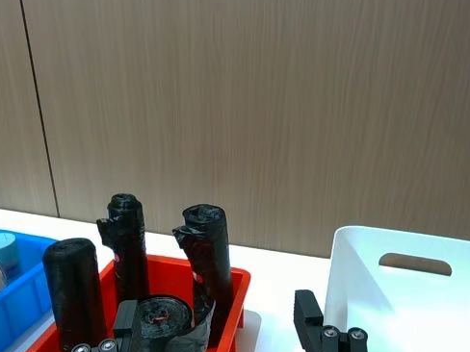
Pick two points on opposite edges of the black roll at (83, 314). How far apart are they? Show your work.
Actual span ≈ 4.1 cm
Endpoints: (55, 319), (102, 312)
Span in pixels = √((102 − 55)² + (319 − 312)²) = 48 px
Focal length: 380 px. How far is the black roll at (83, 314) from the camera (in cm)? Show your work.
Depth = focal length × actual span ÷ span in pixels = 380 × 4.1 ÷ 48 = 32.5 cm
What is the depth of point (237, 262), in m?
0.613
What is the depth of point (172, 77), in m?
0.587
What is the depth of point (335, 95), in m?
0.526
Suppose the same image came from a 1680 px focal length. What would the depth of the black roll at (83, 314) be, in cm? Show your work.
Depth = focal length × actual span ÷ span in pixels = 1680 × 4.1 ÷ 48 = 143.5 cm
